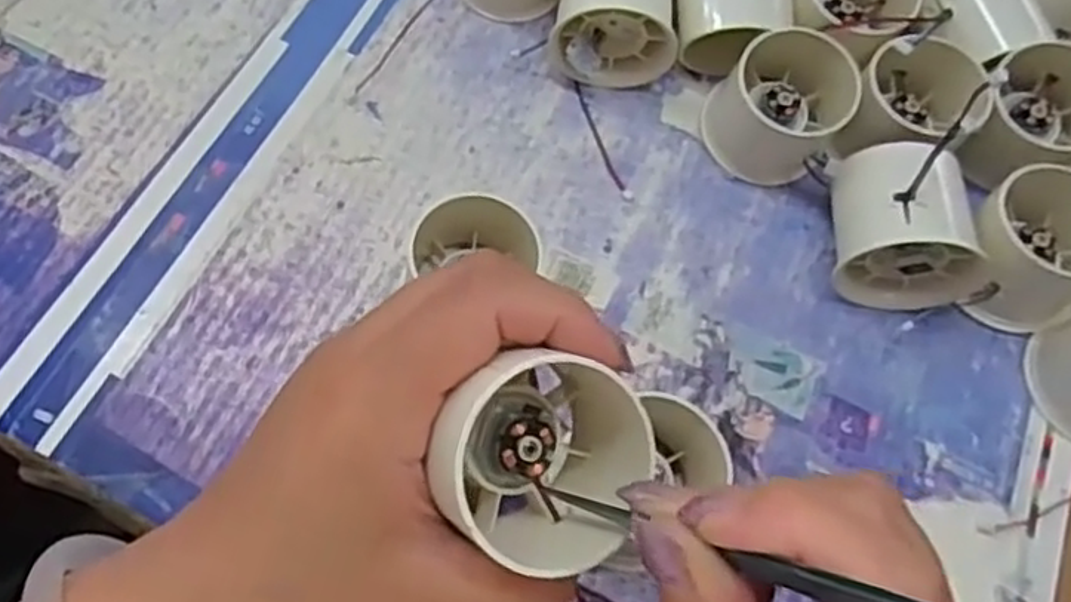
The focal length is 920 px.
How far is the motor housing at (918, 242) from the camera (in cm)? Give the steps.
Endpoints: (909, 141), (909, 311)
Actual span ≈ 7.0 cm
Span in the image = 311 - 141 = 170 px
Depth = focal length × actual span / span in the image = 920 × 7.0 / 170 = 37.9 cm
